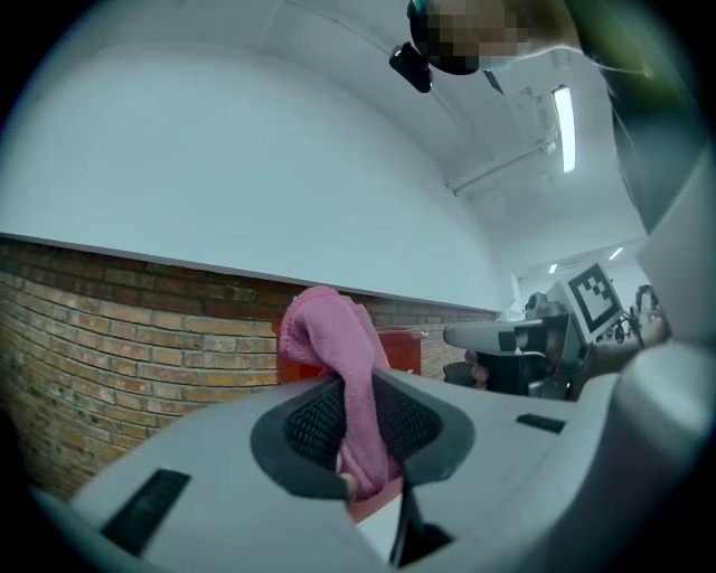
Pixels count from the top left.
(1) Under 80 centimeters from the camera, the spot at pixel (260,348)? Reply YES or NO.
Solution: YES.
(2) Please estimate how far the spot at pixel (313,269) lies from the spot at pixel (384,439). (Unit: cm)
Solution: 52.2
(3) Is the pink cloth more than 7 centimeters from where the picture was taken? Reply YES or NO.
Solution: YES.
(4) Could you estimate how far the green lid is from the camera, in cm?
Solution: Not in this picture.
